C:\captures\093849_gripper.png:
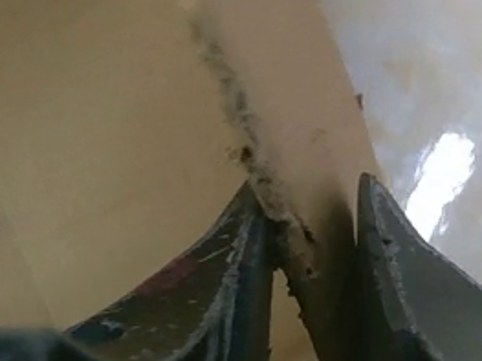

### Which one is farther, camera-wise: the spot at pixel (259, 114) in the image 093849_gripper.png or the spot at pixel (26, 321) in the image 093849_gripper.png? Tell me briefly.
The spot at pixel (26, 321) in the image 093849_gripper.png sits farther back.

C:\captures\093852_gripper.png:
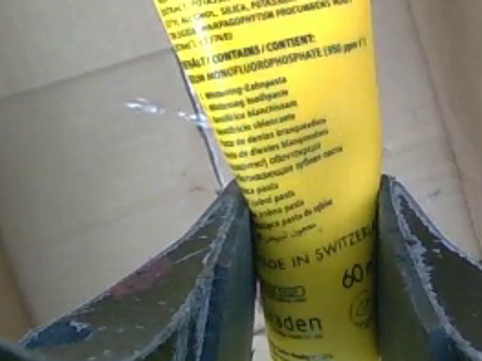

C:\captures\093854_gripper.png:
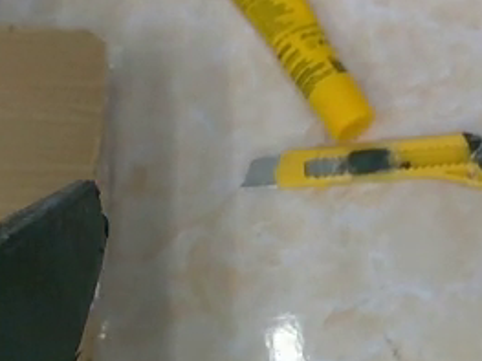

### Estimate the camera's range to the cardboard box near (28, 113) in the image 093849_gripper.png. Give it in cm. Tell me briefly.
22.1 cm.

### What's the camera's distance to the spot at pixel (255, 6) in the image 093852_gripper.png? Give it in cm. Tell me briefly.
Approximately 12.6 cm.

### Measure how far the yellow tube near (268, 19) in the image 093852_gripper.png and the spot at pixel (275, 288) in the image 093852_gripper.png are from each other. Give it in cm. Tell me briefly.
Roughly 5.0 cm.

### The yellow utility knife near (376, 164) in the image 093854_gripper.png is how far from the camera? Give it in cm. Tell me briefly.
It's 40.8 cm away.

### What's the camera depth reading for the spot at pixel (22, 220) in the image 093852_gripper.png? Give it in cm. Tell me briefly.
That's 26.2 cm.

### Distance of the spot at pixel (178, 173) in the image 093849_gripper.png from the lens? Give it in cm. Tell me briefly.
About 22.1 cm from the camera.

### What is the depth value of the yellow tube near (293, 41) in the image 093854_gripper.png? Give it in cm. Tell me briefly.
About 41.9 cm.

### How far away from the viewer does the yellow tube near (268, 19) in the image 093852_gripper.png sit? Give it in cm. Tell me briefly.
Approximately 12.6 cm.

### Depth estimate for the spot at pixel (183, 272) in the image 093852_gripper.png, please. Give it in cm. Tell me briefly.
Looks like 9.8 cm.

